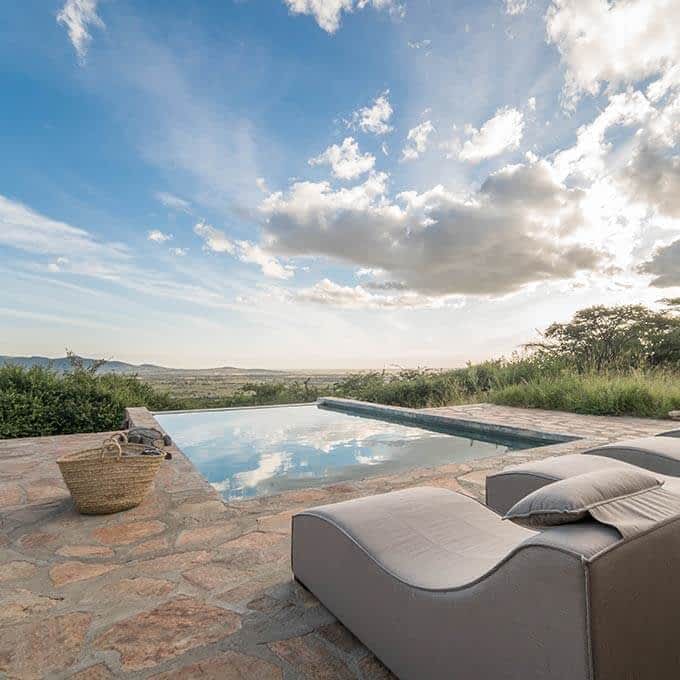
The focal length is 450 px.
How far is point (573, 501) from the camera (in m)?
1.087
